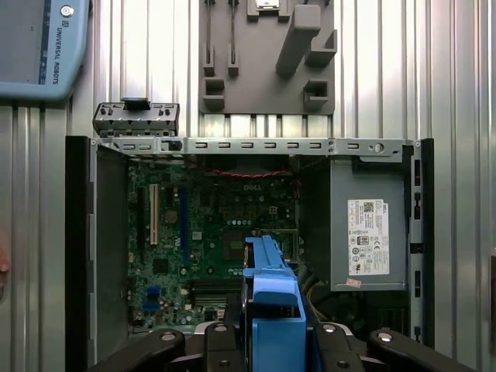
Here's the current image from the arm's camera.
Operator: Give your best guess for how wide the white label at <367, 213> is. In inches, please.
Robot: 1.7 inches
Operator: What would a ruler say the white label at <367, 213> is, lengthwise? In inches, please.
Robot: 3.0 inches
